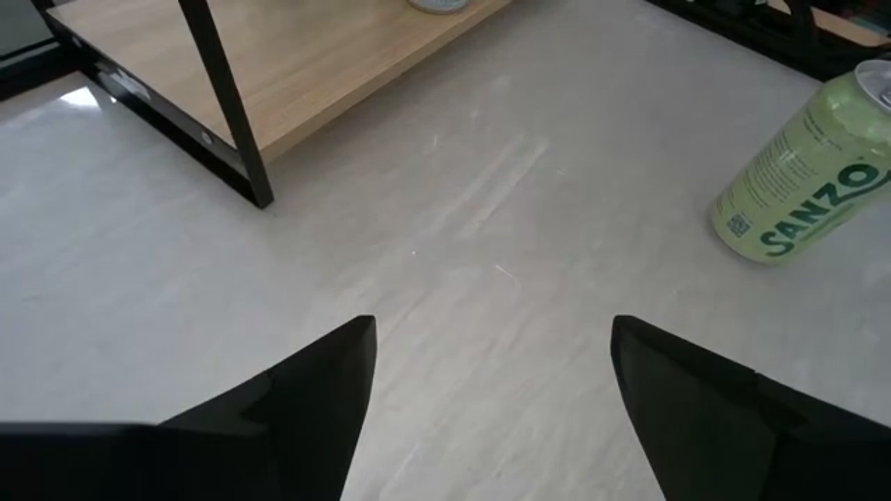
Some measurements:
The can at (817, 173) is at a depth of 24.5 cm.
To line the gripper up with the can at (817, 173), it should move 19.2 cm to the right and 1.4 cm up.
